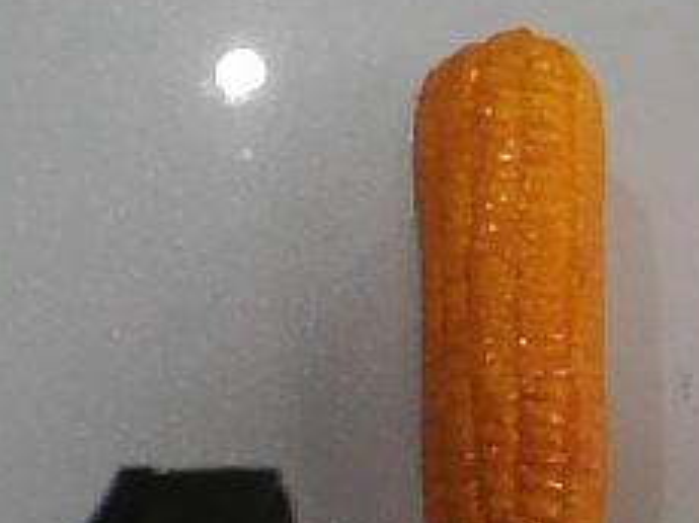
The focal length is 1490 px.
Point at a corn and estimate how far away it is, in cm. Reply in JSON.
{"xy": [509, 147], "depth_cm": 31.9}
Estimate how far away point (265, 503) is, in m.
0.105
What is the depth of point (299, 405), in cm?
34.4
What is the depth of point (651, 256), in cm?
35.5
